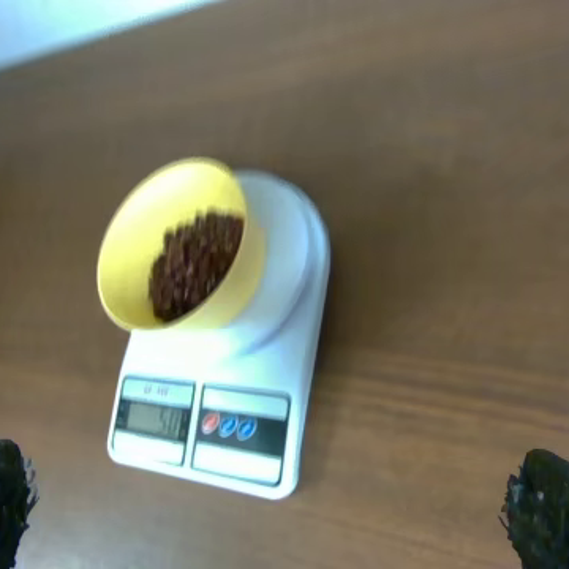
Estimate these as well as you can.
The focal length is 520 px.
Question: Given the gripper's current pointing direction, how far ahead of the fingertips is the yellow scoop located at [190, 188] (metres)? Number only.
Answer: 0.288

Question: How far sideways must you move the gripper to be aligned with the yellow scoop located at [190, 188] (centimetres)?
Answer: left: 6.2

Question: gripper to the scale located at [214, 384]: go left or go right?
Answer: left

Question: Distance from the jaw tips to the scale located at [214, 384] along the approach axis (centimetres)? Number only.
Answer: 21.6

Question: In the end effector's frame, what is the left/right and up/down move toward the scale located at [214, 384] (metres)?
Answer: left: 0.043, then down: 0.135

